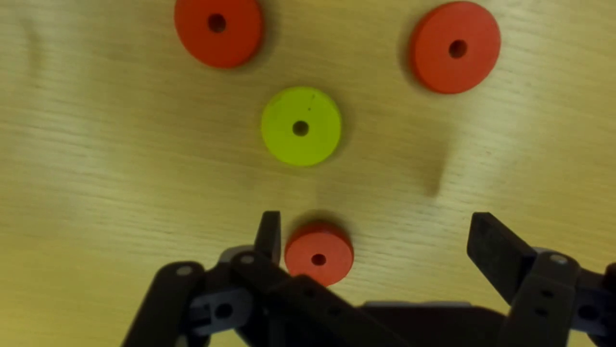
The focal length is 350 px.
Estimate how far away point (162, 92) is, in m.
0.17
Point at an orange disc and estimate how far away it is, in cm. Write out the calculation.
Location: (454, 47)
Edge pixels: (423, 19), (487, 75)
Size in pixels = sqrt((487 - 423)^2 + (75 - 19)^2) = 85 px
Real size ≈ 3.7 cm
Depth = focal length * real size / size in pixels = 350 * 3.7 / 85 = 15.2 cm
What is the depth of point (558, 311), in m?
0.09
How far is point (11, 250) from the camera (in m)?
0.20
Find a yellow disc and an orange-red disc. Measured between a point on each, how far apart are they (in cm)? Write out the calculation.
Yellow disc: pixel (300, 121), depth ≈ 16.3 cm
Orange-red disc: pixel (319, 248), depth ≈ 18.4 cm
Gap across the image ≈ 6.4 cm
Depth gap = 18.4 - 16.3 = 2.1 cm
Straight-line distance = sqrt(gap across the image^2 + depth gap^2) = sqrt(6.4^2 + 2.1^2) = 6.7 cm
